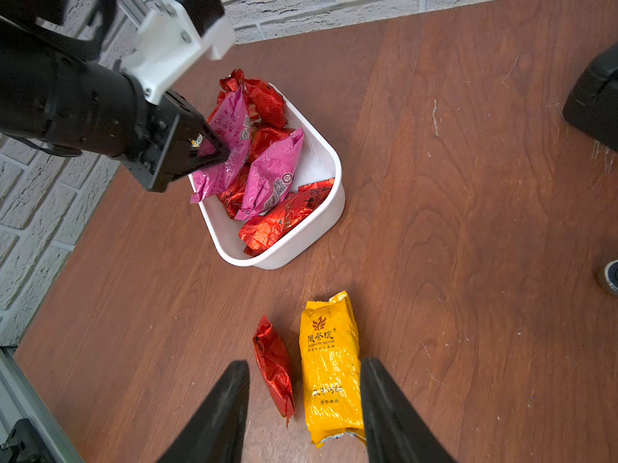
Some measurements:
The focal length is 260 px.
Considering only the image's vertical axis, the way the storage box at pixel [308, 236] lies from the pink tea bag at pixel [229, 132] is down.
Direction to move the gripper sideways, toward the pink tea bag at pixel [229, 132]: left.
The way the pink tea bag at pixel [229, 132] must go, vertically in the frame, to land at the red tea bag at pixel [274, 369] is down.
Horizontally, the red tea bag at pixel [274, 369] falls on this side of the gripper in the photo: left
